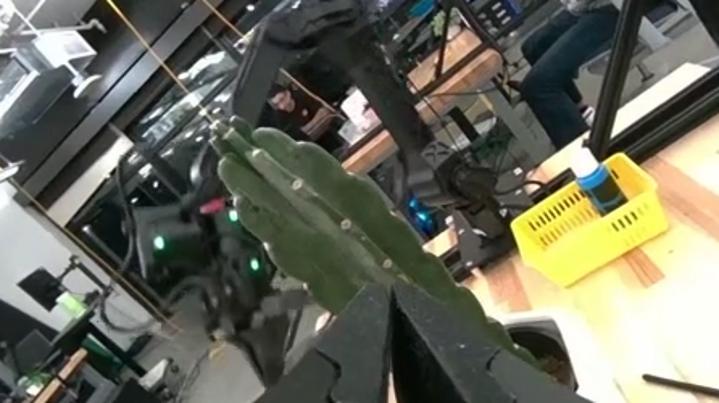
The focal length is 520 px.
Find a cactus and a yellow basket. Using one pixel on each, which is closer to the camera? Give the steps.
Cactus: at (315, 210), depth ≈ 27.2 cm
Yellow basket: at (594, 245), depth ≈ 55.8 cm
Comparison: 27.2 < 55.8
Closer: cactus
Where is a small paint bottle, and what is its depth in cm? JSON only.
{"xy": [594, 178], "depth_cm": 57.3}
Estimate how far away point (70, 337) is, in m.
3.837
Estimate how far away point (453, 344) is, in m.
0.076
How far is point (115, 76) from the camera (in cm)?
444.6
